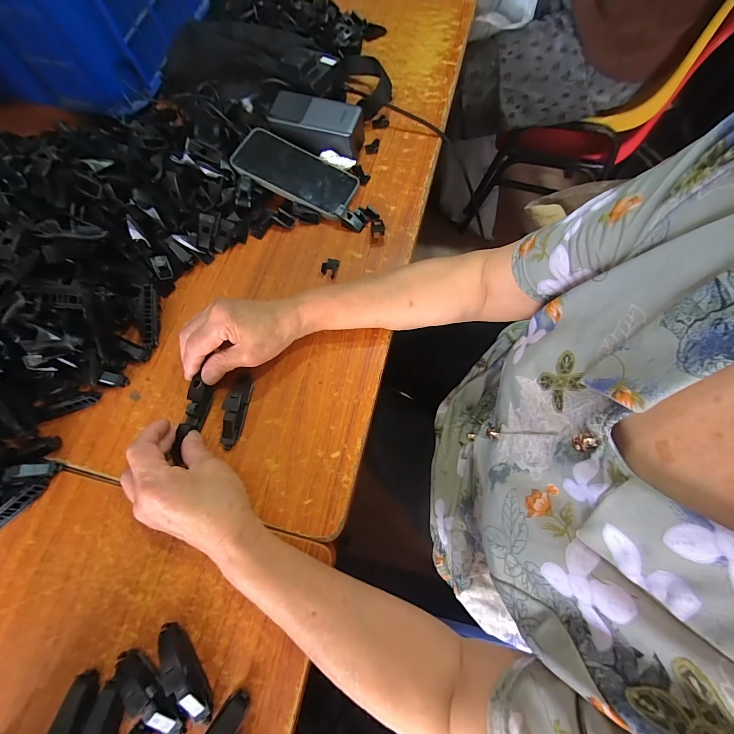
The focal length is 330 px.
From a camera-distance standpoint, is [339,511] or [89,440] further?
[89,440]

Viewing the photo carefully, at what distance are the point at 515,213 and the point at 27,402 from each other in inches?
49.89

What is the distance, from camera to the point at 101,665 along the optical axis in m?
0.296

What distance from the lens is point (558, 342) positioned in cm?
25.9

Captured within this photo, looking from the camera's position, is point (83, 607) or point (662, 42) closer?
point (83, 607)

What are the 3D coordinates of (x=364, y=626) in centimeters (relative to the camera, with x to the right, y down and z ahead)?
(-0.2, 20.4, 26.1)

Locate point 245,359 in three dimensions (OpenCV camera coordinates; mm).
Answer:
(-122, -7, 333)

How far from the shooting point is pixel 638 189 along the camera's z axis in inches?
8.62

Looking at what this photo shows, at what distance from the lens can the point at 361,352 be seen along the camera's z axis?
387mm

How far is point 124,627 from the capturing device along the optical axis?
308mm

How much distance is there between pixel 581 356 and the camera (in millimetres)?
238

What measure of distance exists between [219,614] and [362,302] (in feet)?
1.081

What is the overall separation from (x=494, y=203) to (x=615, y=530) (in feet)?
3.963

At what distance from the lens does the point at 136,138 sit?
434 millimetres

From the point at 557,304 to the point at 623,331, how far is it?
0.065m

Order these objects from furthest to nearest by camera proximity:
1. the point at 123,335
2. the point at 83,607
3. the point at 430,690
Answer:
1. the point at 123,335
2. the point at 83,607
3. the point at 430,690

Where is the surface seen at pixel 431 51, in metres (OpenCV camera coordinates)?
(0.116, -0.564, 0.594)

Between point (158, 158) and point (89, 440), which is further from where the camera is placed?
point (158, 158)

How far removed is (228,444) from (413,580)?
0.683m

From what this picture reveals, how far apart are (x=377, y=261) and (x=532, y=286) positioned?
19.9 cm

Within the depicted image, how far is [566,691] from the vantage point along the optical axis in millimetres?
182

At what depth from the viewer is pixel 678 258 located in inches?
7.25

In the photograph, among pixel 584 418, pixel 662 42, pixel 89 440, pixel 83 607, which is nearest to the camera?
pixel 584 418
